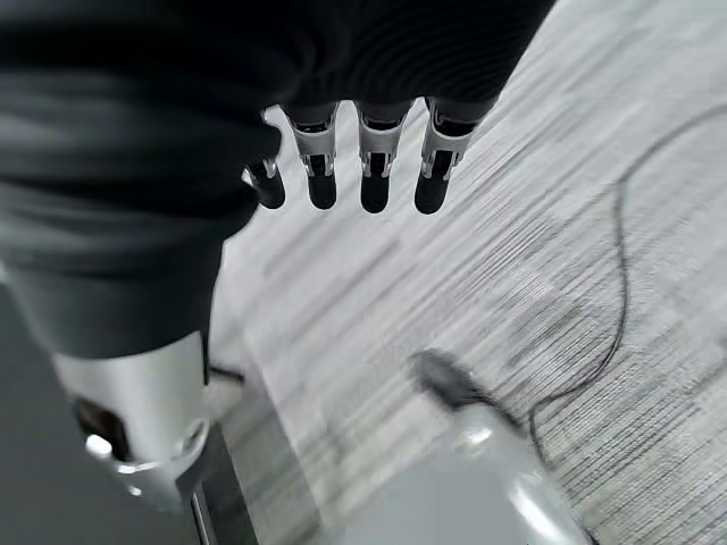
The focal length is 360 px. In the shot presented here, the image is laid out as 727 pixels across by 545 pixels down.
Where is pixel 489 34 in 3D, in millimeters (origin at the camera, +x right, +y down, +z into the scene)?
(29, -51, 72)

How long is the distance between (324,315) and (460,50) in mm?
691

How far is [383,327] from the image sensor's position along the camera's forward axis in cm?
67.6

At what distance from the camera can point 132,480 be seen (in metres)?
0.09

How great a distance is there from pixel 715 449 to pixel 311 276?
0.68 metres

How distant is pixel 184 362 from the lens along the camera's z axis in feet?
0.27

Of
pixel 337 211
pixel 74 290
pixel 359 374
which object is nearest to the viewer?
pixel 74 290

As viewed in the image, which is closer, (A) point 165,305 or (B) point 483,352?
(A) point 165,305

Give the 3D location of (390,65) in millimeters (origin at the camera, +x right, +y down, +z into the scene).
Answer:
(9, -48, 76)

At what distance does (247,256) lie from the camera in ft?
3.10

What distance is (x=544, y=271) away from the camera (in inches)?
22.59

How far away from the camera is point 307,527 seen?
62.2 cm

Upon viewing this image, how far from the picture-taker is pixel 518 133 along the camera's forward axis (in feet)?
2.22

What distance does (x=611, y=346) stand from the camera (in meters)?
0.50

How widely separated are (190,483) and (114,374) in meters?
0.04

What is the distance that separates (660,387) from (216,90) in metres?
0.61

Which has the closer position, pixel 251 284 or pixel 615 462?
pixel 615 462

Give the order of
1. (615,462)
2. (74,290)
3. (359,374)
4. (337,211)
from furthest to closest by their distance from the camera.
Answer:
(337,211)
(359,374)
(615,462)
(74,290)

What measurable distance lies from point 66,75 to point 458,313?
620 mm

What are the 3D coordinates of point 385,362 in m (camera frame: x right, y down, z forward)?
(0.072, 0.133, 0.649)

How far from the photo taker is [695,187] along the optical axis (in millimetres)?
514

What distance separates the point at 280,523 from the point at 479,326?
0.50 m
